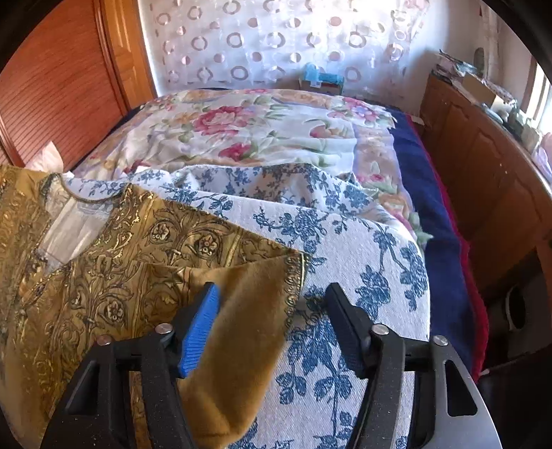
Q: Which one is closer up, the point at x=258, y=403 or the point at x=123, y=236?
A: point at x=258, y=403
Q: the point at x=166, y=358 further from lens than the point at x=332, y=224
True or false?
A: false
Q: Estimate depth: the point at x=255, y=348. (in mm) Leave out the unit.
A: 95
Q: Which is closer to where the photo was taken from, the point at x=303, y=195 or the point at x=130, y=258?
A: point at x=130, y=258
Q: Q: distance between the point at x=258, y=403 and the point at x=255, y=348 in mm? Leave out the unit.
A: 31
